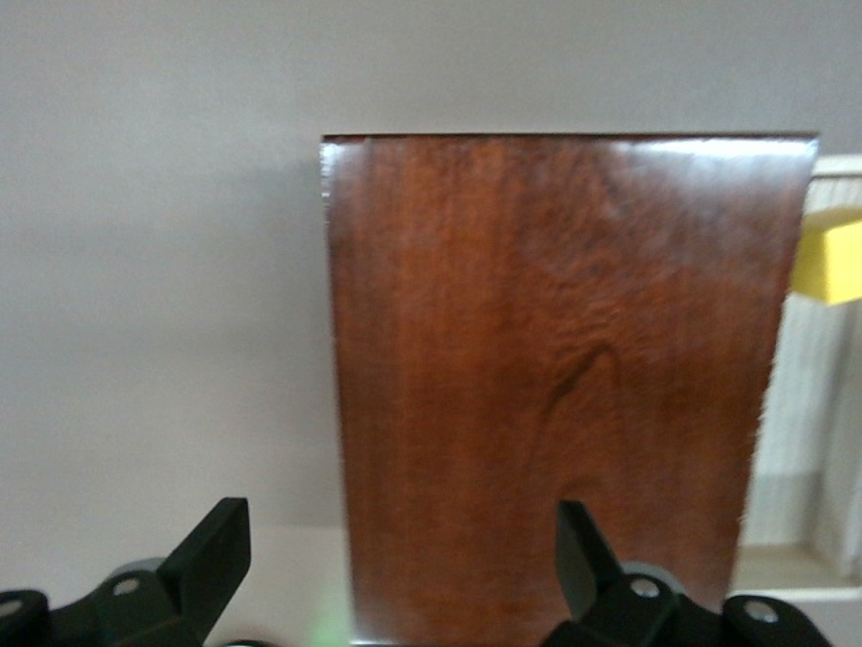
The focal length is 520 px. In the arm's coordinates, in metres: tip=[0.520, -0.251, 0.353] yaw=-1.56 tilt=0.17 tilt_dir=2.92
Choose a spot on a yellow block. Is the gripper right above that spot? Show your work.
Yellow block: at (827, 272)
Going straight down, the gripper lands at: (427, 369)
Gap right in the picture: about 0.249 m
Gap up in the picture: about 0.049 m
Picture right, in the arm's axes = (cos(yaw), sin(yaw)) = (cos(-1.56), sin(-1.56)) = (0.011, -1.000)
Picture up, in the arm's axes = (-sin(yaw), cos(yaw)) = (1.000, 0.011)
Move = gap right * picture right + gap up * picture up = 0.249 * (0.011, -1.000) + 0.049 * (1.000, 0.011) = (0.052, -0.248) m
Goal = tip + move = (0.520, -0.251) + (0.052, -0.248) = (0.572, -0.499) m
Distance to move = sqrt(0.052^2 + (-0.248)^2) = 0.253 m
Lined up (within 0.02 m)? 0.253 >= 0.02, so no
